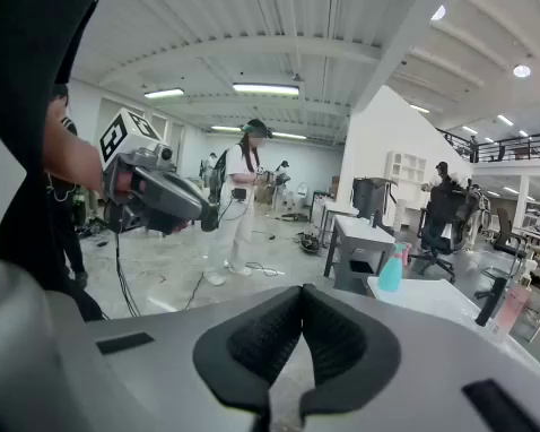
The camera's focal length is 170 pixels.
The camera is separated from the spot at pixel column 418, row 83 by 4.16 m.
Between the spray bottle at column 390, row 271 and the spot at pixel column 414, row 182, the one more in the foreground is the spray bottle at column 390, row 271.
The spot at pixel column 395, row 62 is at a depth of 1.17 m.
